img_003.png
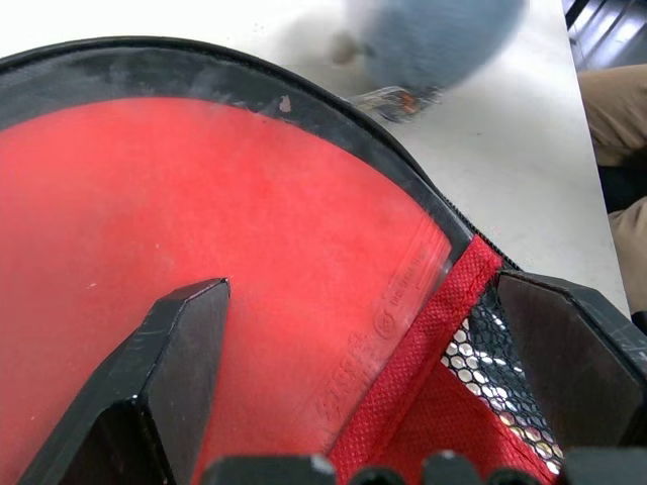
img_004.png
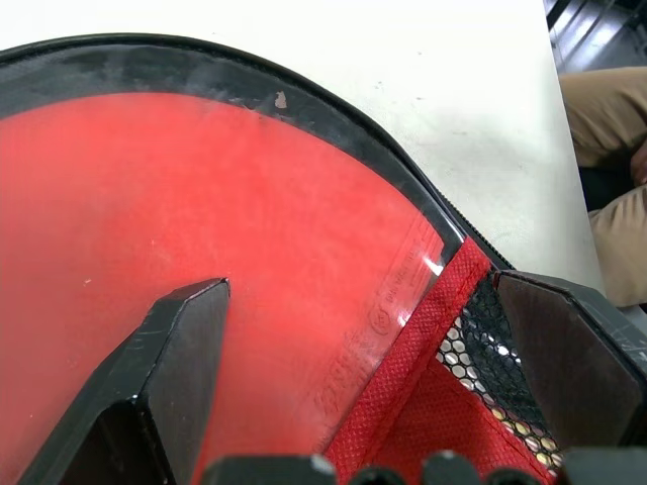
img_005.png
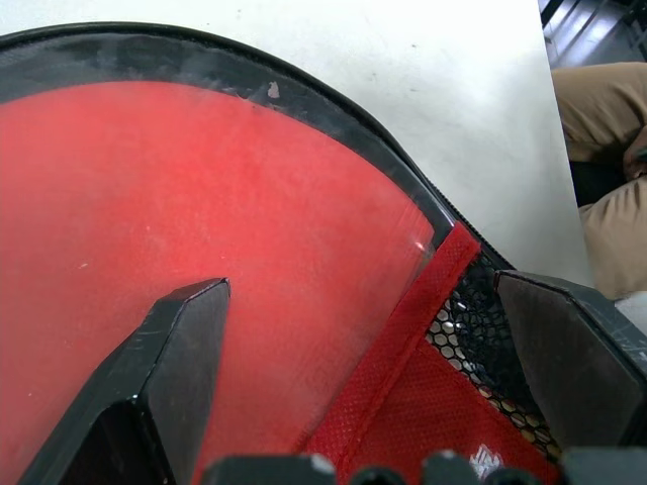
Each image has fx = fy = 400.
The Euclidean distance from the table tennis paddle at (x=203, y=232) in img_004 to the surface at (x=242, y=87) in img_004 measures 6 cm.
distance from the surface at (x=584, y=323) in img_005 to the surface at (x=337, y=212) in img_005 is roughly 8 cm
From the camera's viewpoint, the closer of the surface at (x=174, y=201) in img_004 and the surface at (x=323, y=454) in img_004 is the surface at (x=323, y=454) in img_004.
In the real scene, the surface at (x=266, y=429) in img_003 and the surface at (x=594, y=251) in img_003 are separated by 16 cm, point to point.
